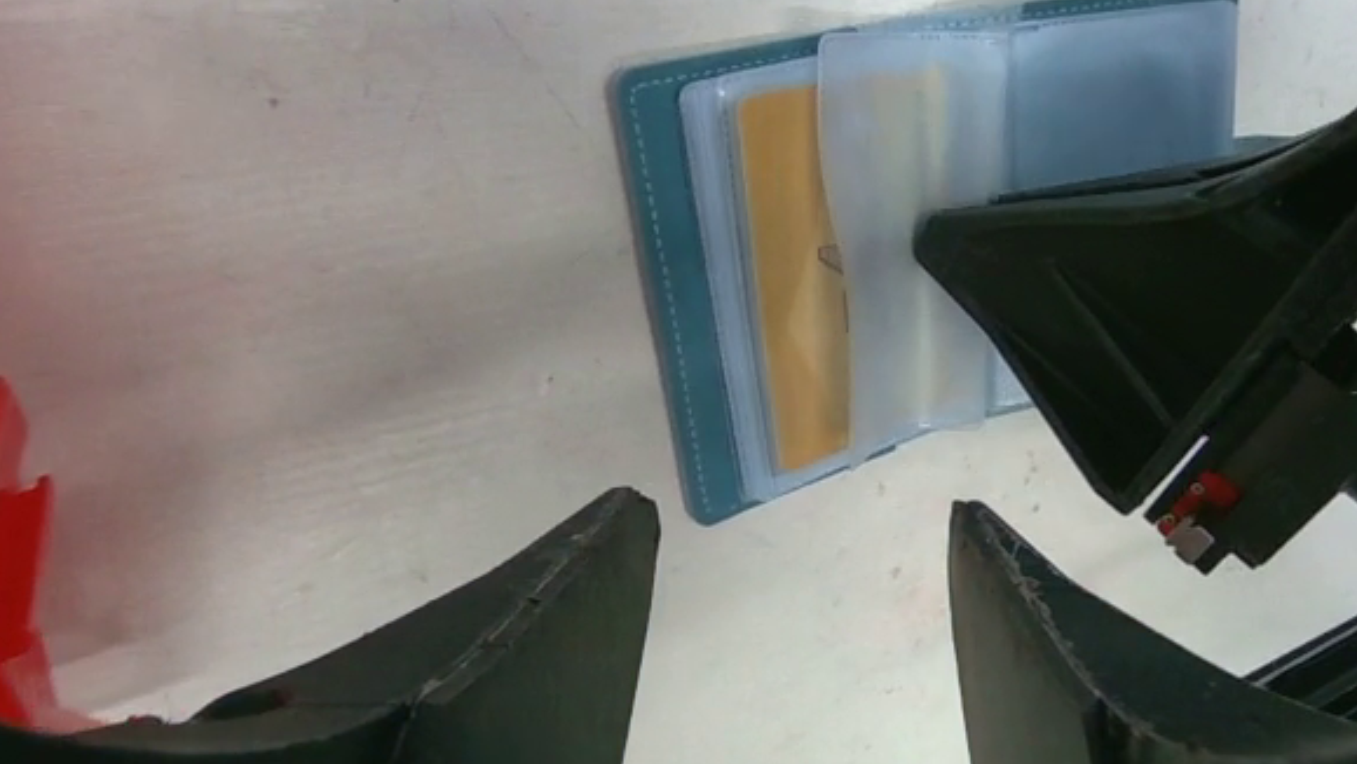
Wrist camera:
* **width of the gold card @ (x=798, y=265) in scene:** 2.0 cm.
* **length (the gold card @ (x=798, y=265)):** 8.8 cm.
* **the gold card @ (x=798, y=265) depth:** 23.1 cm.
